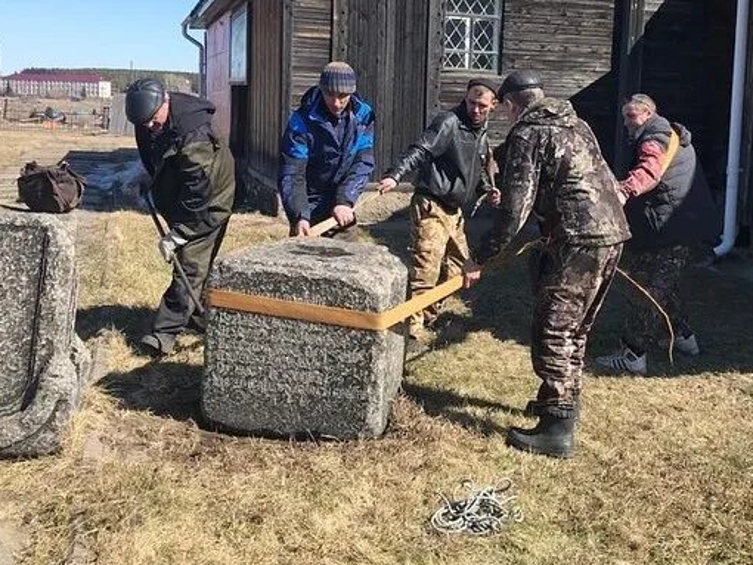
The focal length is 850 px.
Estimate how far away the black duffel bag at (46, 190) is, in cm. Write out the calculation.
Edges: (16, 185), (84, 185)
Actual size ≈ 32.8 cm
Size in pixels = 84 − 16 = 68 px
Depth = focal length × actual size ÷ size in pixels = 850 × 32.8 ÷ 68 = 410.0 cm
